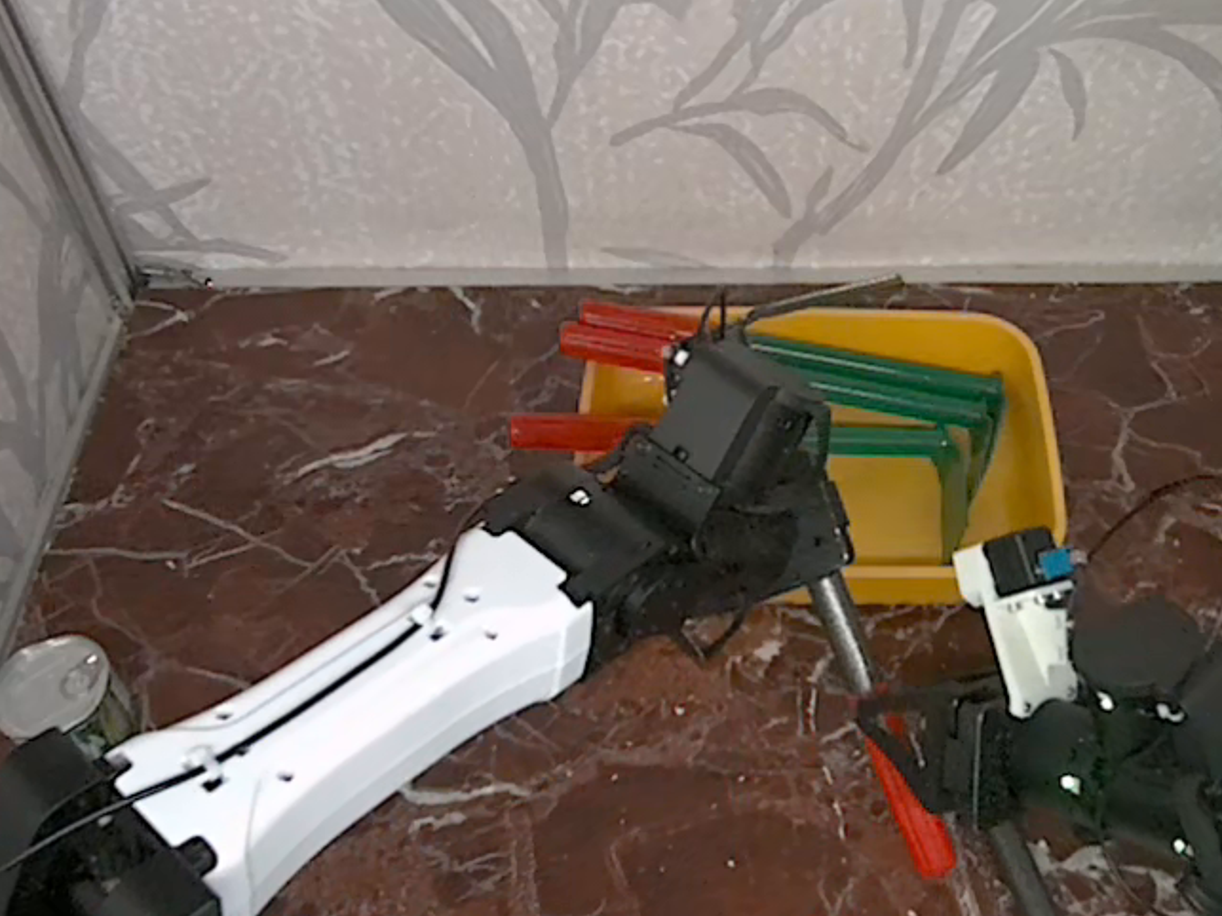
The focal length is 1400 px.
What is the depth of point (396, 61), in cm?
110.5
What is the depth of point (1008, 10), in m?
1.078
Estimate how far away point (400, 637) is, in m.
0.521
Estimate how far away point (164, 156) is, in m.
1.171
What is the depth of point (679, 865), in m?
0.901
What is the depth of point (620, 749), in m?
0.957
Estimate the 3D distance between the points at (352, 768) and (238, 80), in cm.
78.3
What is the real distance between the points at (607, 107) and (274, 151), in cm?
28.3
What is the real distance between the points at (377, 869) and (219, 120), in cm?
61.5
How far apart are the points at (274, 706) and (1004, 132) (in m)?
0.851
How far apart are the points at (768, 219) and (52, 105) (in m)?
0.589
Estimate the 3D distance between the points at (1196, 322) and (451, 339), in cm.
64.3
